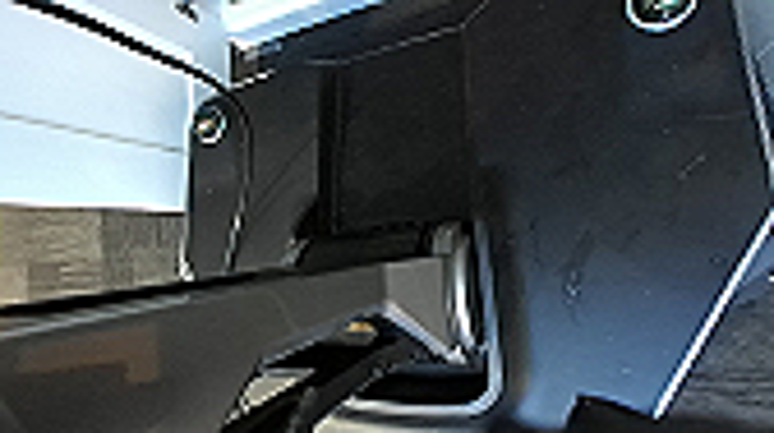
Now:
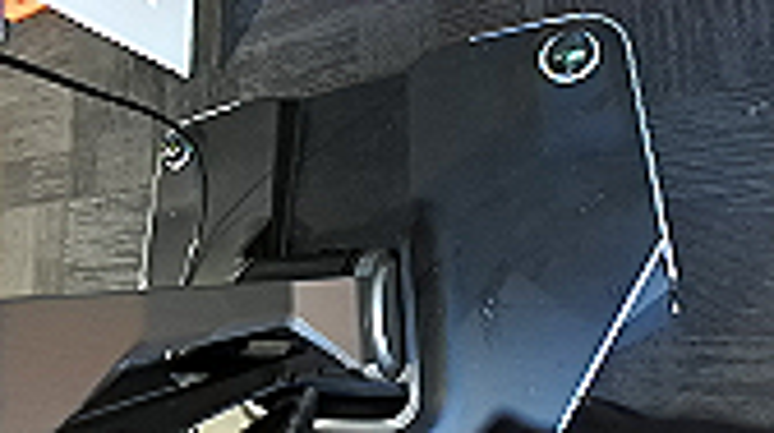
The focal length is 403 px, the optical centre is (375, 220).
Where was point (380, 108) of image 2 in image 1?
[431, 70]
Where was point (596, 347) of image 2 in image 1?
[702, 319]
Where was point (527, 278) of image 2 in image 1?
[616, 251]
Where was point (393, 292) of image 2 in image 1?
[470, 269]
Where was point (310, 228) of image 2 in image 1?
[361, 202]
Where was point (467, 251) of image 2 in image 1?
[545, 223]
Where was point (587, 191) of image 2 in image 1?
[684, 153]
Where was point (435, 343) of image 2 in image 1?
[512, 322]
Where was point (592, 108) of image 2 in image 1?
[688, 59]
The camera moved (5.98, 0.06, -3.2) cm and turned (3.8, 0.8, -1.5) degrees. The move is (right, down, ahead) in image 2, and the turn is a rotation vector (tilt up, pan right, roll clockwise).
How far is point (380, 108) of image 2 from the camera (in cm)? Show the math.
In image 1: (431, 70)
Lens distortion: small
Without the rotation = (431, 70) rotated by (-3.8, -0.8, 1.5) degrees = (428, 101)
Disparity in x = 428 - 380 = 48 px
Pixels from centre = 428 - 375 = 53 px
Depth = (focal length * move right - pixels from centre * move ahead) / disparity = (403 * 5.98 - 53 * (-3.2)) / 48 = (2409.94 - (-169.6)) / 48 = 2579.54 / 48 = 53.7 cm
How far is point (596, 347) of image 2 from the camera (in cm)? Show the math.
In image 1: (702, 319)
Lens distortion: small
Without the rotation = (702, 319) rotated by (-3.8, -0.8, 1.5) degrees = (696, 355)
Disparity in x = 696 - 596 = 100 px
Pixels from centre = 696 - 375 = 321 px
Depth = (focal length * move right - pixels from centre * move ahead) / disparity = (403 * 5.98 - 321 * (-3.2)) / 100 = (2409.94 - (-1027.2)) / 100 = 3437.14 / 100 = 34.4 cm
